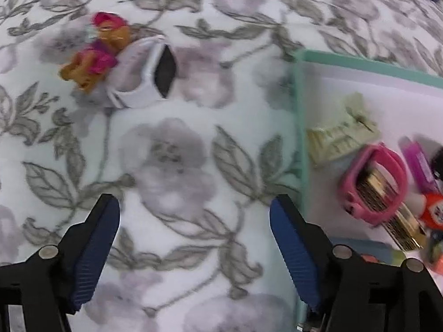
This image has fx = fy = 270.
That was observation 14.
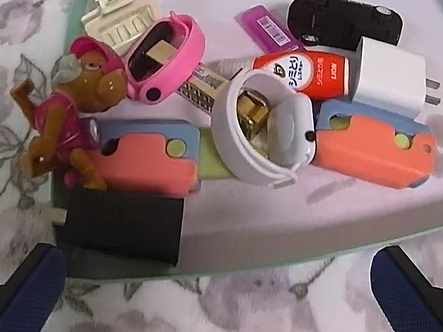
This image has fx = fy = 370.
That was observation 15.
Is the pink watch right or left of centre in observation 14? right
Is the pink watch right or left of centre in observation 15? left
